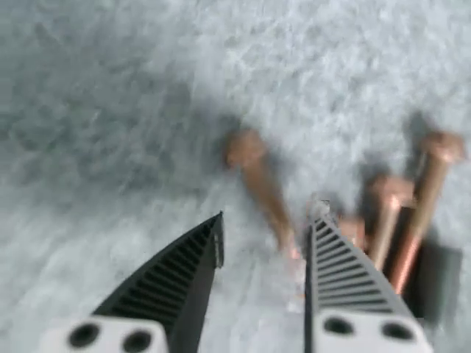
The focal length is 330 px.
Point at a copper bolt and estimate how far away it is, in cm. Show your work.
Position in the image: (257, 184)
Edge pixels: (235, 136), (294, 234)
Size in the image = √((294 - 235)² + (234 - 136)²) = 114 px
Actual size ≈ 4.8 cm
Distance = focal length · actual size / size in the image = 330 · 4.8 / 114 = 13.9 cm
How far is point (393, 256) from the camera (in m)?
0.14
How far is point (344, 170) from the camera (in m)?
0.14
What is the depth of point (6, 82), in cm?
12.1
